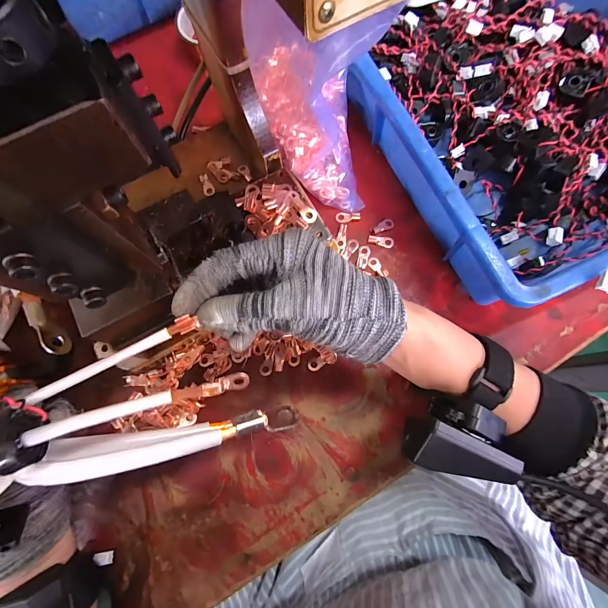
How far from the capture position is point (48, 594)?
0.597ft

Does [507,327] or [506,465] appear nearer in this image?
[506,465]

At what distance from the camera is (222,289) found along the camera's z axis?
18.9 centimetres

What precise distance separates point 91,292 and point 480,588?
0.290 m

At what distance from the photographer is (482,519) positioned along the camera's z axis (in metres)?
0.312

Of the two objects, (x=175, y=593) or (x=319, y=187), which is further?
(x=319, y=187)

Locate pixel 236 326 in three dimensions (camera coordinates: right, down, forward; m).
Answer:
(-0.037, 0.012, 0.177)

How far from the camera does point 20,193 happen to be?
0.359ft

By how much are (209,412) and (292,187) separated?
0.213 metres

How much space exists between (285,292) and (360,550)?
0.267 metres

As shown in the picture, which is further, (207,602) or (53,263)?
(207,602)

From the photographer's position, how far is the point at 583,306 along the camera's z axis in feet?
0.990

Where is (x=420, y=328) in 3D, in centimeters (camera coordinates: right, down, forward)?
(6.9, 1.5, 19.0)

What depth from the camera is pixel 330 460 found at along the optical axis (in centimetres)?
27.3

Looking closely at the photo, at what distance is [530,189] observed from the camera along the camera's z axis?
0.310 metres

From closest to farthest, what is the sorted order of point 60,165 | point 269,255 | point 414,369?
point 60,165
point 269,255
point 414,369

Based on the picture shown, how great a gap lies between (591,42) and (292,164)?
0.307 metres

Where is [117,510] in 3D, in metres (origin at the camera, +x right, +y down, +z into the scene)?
(-0.158, 0.175, 0.270)

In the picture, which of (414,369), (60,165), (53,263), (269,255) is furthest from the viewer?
(414,369)

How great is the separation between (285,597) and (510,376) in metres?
0.312

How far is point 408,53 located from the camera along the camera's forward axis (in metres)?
0.355

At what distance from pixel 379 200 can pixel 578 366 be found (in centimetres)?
31.8

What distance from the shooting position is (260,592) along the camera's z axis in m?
0.336
